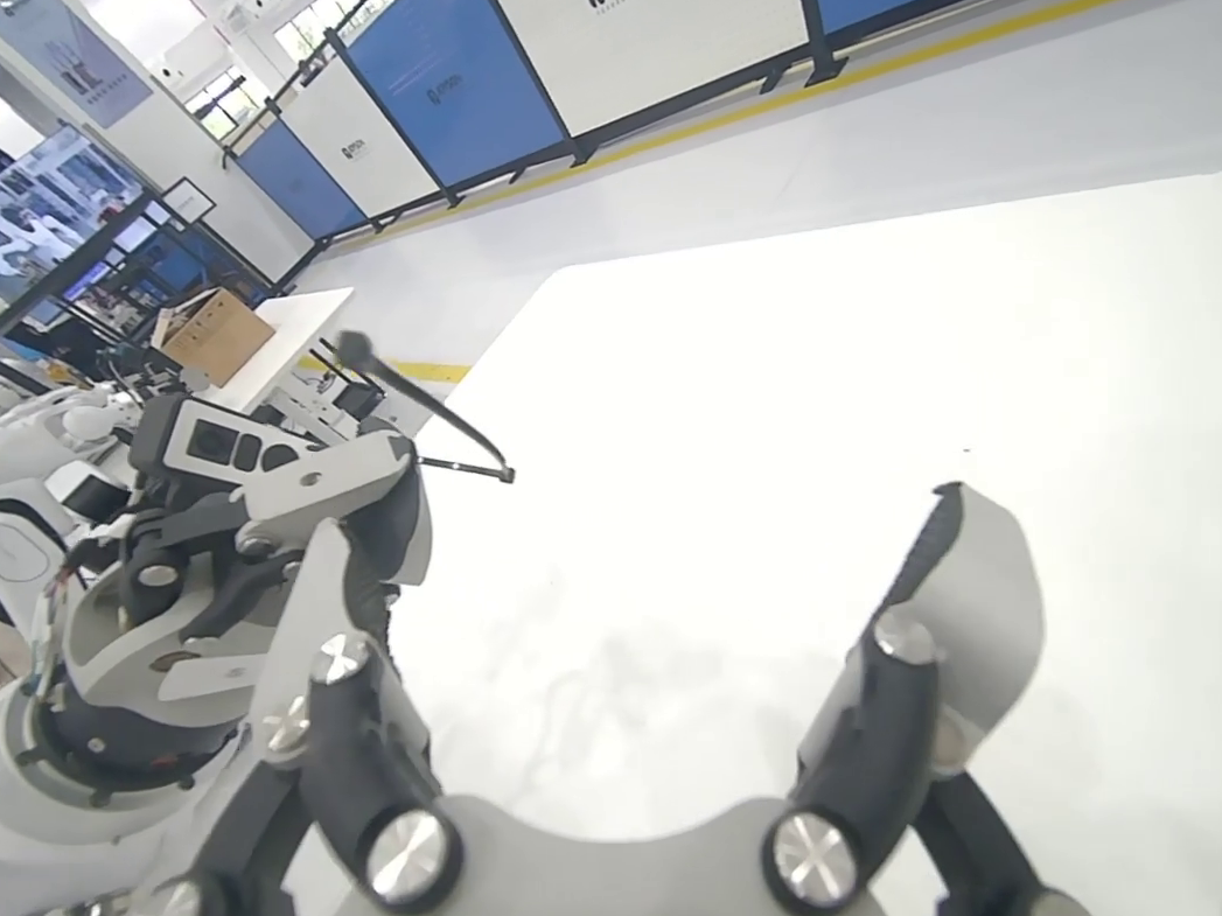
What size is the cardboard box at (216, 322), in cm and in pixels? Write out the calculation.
True size ≈ 22.4 cm
Edge pixels: (180, 363), (238, 298)
Size in pixels = √((238 - 180)² + (363 - 298)²) = 87 px
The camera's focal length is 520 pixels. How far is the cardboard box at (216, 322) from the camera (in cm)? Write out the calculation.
Distance from the camera = focal length · true size / size in pixels = 520 · 22.4 / 87 = 133.9 cm
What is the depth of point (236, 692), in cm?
19.0
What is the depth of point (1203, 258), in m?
0.283
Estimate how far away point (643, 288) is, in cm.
53.5
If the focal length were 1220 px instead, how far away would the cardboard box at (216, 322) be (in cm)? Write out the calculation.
Distance from the camera = focal length · true size / size in pixels = 1220 · 22.4 / 87 = 314.1 cm
